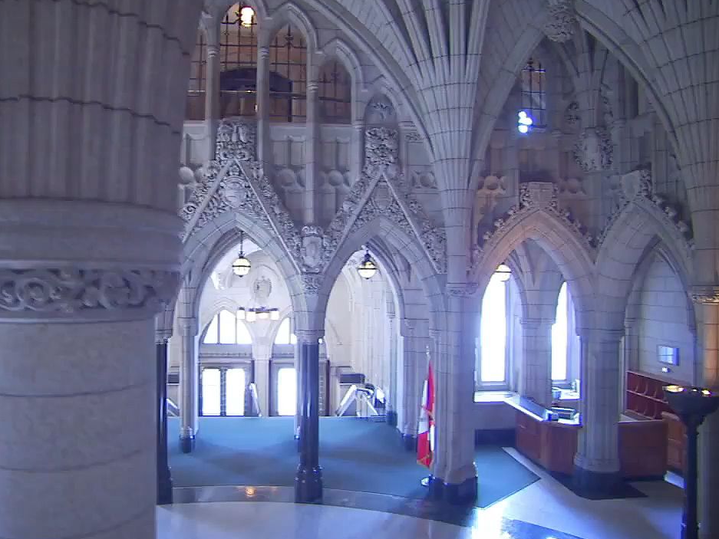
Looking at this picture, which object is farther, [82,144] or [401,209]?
[401,209]

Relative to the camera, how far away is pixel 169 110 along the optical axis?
2.87 meters

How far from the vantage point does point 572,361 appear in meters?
16.9

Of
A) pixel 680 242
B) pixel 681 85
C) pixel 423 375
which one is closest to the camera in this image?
pixel 681 85

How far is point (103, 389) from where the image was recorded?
256 cm

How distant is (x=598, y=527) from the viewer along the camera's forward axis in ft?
31.9

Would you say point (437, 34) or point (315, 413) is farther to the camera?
point (315, 413)

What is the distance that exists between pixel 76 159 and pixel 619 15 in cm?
808

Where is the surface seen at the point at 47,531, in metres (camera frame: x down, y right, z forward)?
(1.10, -1.31, 2.44)

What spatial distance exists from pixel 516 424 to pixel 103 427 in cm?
1337

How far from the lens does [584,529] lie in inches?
380

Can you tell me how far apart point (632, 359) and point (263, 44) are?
39.1 ft

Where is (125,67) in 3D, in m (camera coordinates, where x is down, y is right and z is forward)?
(-0.90, -1.04, 2.61)

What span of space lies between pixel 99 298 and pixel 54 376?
1.24 ft

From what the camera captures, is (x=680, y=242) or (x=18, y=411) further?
(x=680, y=242)

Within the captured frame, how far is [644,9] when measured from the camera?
26.4 feet

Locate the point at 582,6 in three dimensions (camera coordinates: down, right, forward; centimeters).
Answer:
(-382, 321, 898)

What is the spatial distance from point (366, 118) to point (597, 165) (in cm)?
425

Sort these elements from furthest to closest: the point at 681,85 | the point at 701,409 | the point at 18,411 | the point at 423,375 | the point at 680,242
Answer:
1. the point at 423,375
2. the point at 680,242
3. the point at 681,85
4. the point at 701,409
5. the point at 18,411

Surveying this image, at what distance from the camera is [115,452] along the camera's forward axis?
8.46ft

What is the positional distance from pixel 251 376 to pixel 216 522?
36.7ft

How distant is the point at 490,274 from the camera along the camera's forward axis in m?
11.4

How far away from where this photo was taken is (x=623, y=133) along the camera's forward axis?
36.2ft
